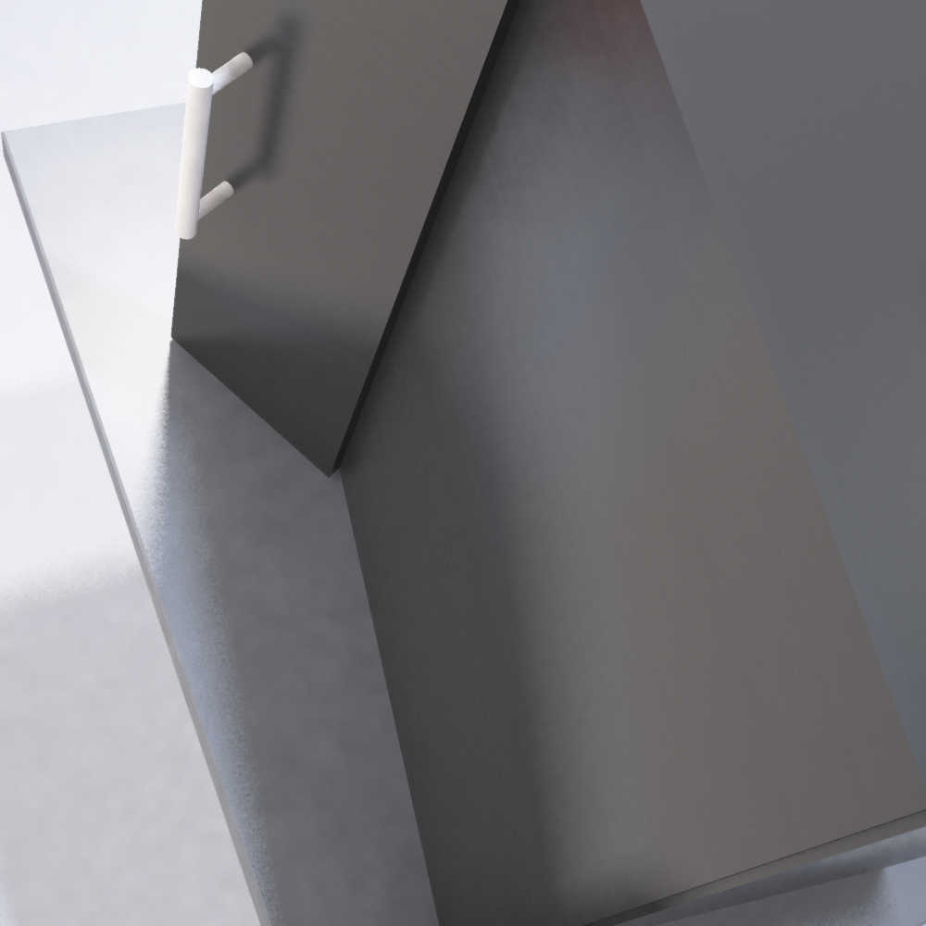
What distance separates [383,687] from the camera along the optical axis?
802 millimetres

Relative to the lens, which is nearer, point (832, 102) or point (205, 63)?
point (832, 102)

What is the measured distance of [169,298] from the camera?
34.55 inches

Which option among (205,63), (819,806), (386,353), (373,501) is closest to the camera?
(819,806)

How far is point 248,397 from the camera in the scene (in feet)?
2.78

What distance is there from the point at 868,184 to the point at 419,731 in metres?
0.45

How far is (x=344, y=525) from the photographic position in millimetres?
840

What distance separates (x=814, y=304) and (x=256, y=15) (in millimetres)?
319

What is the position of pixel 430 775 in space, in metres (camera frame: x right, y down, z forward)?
(-0.018, 0.173, 0.733)

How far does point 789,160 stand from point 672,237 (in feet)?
0.13

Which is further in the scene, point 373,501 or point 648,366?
point 373,501

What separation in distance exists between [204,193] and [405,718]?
31.7cm

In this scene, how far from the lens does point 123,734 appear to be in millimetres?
1494

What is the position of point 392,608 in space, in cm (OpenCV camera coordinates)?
(-4.1, 8.5, 76.9)

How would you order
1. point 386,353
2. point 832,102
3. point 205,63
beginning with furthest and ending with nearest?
point 386,353
point 205,63
point 832,102

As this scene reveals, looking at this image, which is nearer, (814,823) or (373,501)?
(814,823)

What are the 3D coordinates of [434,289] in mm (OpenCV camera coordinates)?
(-13, -82, 623)

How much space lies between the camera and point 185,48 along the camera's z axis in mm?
1917

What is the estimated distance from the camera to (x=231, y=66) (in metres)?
0.59

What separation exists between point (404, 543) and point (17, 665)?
92.2 cm

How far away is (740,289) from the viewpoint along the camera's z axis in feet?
1.20

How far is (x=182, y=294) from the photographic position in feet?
2.65

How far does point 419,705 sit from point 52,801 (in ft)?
2.82
